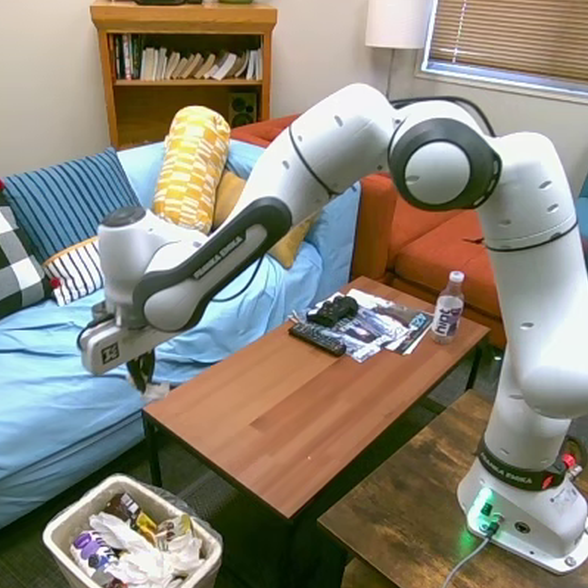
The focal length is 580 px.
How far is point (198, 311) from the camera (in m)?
0.82
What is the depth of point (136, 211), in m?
0.88
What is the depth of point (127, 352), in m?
0.99
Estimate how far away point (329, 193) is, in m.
0.77
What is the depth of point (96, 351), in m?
0.94
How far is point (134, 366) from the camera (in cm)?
103.4
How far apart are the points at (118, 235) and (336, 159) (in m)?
0.34
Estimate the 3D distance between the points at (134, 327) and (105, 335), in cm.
5.1
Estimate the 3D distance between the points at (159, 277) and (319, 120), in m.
0.29
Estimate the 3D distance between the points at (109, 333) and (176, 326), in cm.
16.6
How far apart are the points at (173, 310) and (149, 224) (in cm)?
14.6
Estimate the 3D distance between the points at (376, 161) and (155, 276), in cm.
33.0
